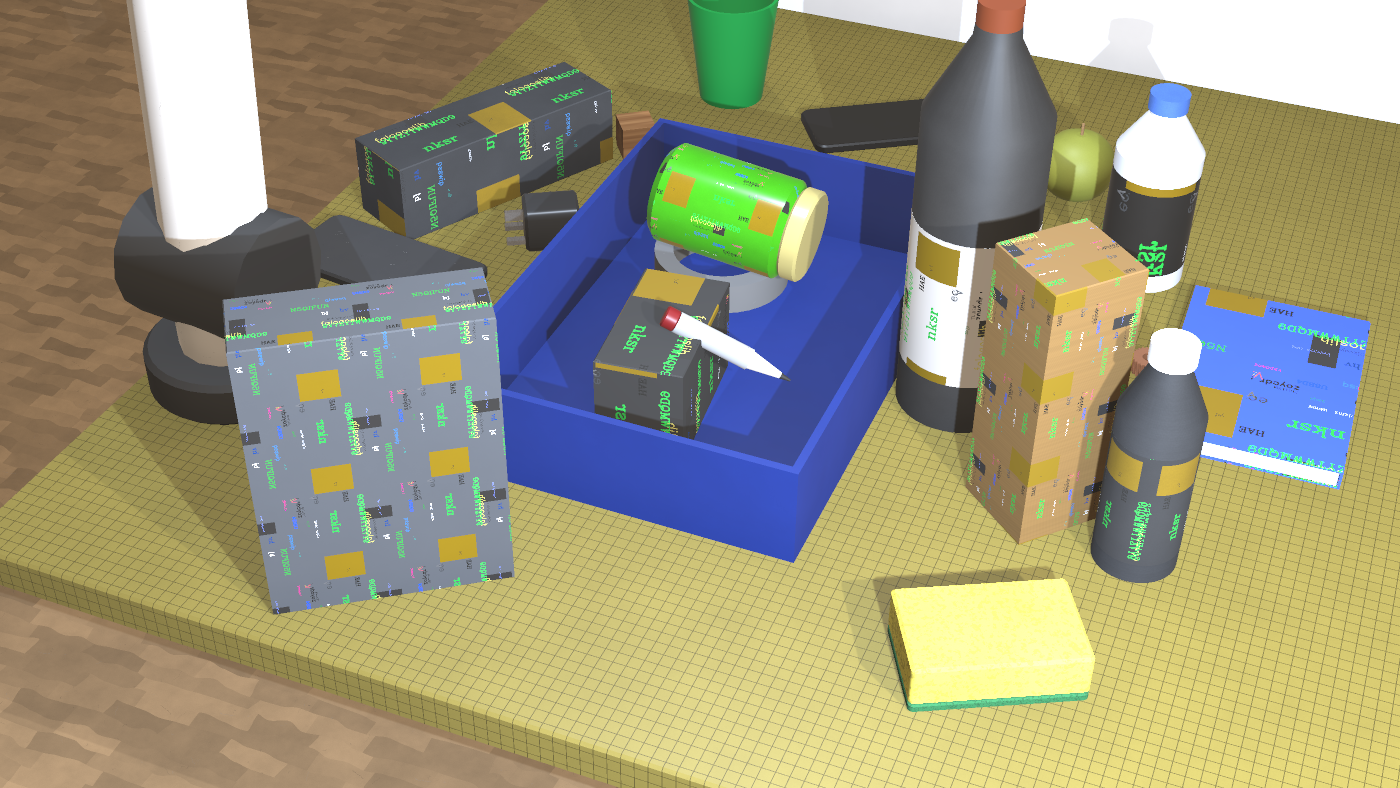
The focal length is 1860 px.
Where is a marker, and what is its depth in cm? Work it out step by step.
Position in the image: (718, 342)
Edges: (663, 314), (790, 380)
Size in pixels = sqrt((790 - 663)^2 + (380 - 314)^2) = 143 px
Real size: about 9.9 cm
Depth = focal length * real size / size in pixels = 1860 * 9.9 / 143 = 128.8 cm
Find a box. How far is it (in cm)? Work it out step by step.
Position in the image: (484, 150)
Edges: (362, 196), (611, 105)
Size in pixels = sqrt((611 - 362)^2 + (196 - 105)^2) = 265 px
Real size: about 22.4 cm
Depth = focal length * real size / size in pixels = 1860 * 22.4 / 265 = 157.2 cm
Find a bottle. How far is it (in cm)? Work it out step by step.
Position in the image: (1156, 186)
Edges: (1110, 178), (1197, 195)
Size in pixels = sqrt((1197 - 1110)^2 + (195 - 178)^2) = 89 px
Real size: about 6.6 cm
Depth = focal length * real size / size in pixels = 1860 * 6.6 / 89 = 137.9 cm
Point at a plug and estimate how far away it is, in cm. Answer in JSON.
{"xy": [541, 218], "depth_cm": 147.5}
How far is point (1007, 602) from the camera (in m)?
1.130
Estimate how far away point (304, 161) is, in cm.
339.6
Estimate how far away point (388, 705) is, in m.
1.136
